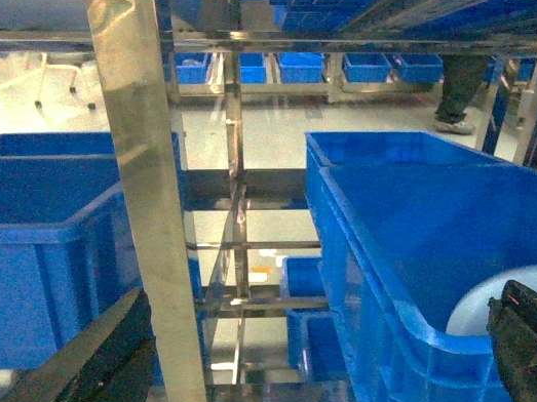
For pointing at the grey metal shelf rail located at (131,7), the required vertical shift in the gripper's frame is up.
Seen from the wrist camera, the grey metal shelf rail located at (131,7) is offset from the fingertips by 91 mm left.
